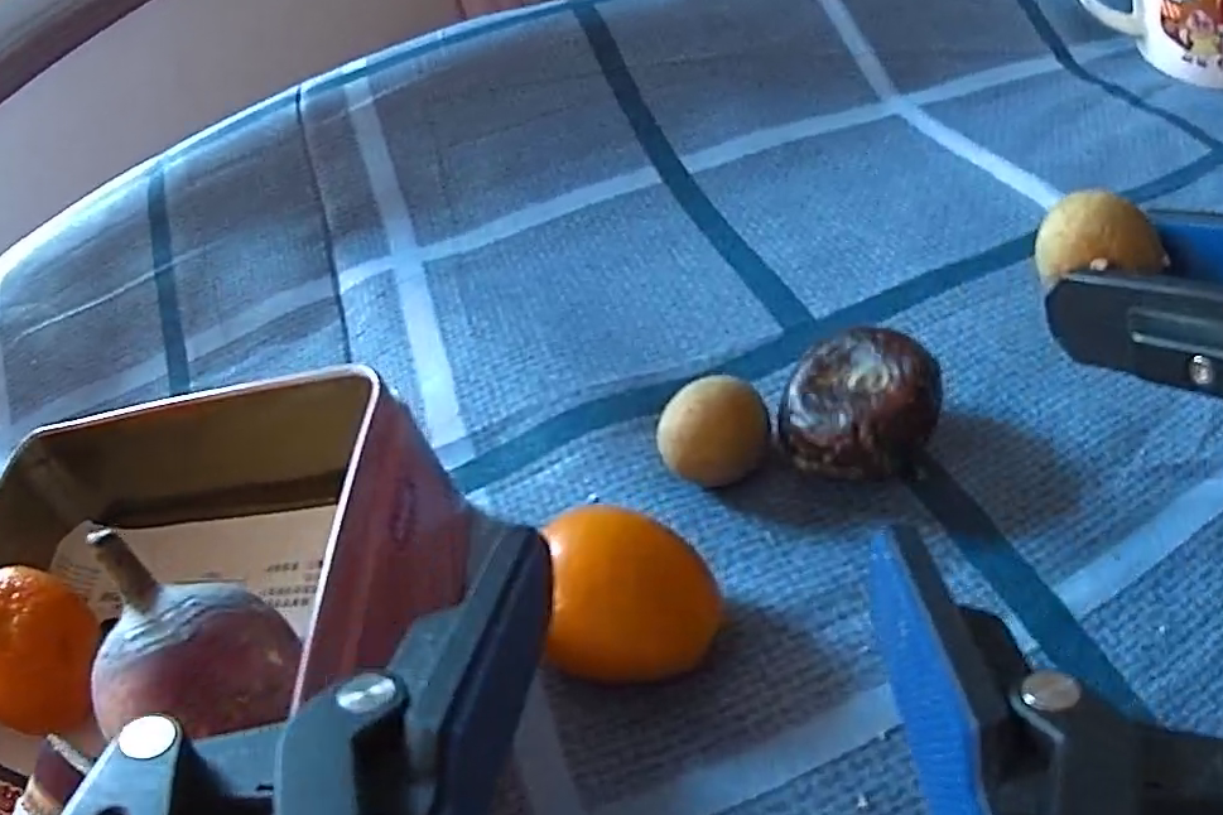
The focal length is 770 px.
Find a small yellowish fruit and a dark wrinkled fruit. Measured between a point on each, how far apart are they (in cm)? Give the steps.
Small yellowish fruit: pixel (712, 428), depth ~ 17.5 cm
Dark wrinkled fruit: pixel (858, 410), depth ~ 16.7 cm
Gap in the image plane ~ 3.2 cm
Depth gap = 17.5 - 16.7 = 0.8 cm
Straight-line distance = sqrt(gap in the image plane**2 + depth gap**2) = sqrt(3.2**2 + 0.8**2) = 3.3 cm
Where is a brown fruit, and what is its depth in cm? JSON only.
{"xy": [1091, 228], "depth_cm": 13.5}
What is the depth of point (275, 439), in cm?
18.0
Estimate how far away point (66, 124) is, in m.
0.858
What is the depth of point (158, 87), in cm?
105.1
